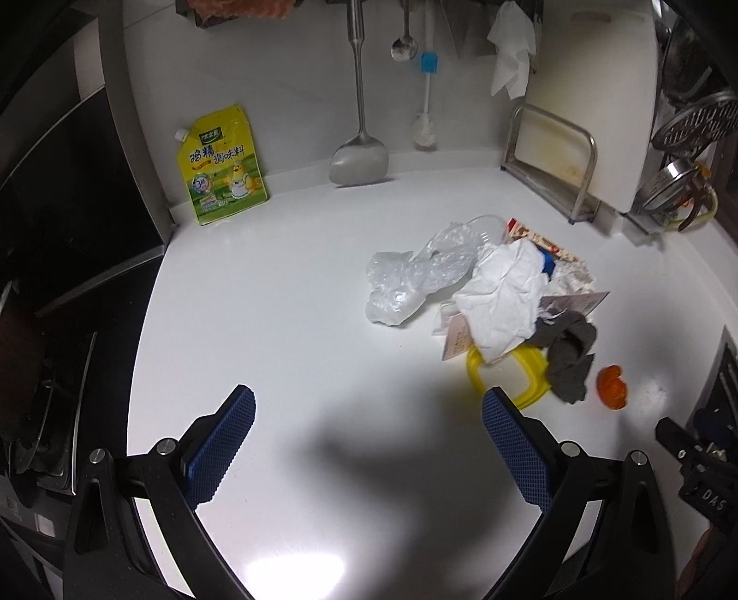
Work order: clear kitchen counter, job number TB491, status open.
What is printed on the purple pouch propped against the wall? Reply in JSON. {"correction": "The pouch is yellow and green, not purple", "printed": "Chinese characters and a cartoon chick"}
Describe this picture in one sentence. A two-fingered gripper reaches over a white kitchen counter with a pile of crumpled plastic, tissue and other litter on it, while utensils hang along the wall behind.
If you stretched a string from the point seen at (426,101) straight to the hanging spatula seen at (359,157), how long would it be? 17.4 centimetres or so.
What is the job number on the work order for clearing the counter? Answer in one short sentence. The job number is TB491.
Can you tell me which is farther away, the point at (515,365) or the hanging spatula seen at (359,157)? The hanging spatula seen at (359,157) is the more distant one.
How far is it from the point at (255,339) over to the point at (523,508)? roughly 27.7 centimetres
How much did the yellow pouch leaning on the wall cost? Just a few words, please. Can't tell from the photo.
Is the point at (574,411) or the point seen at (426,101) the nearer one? The nearer one is the point at (574,411).
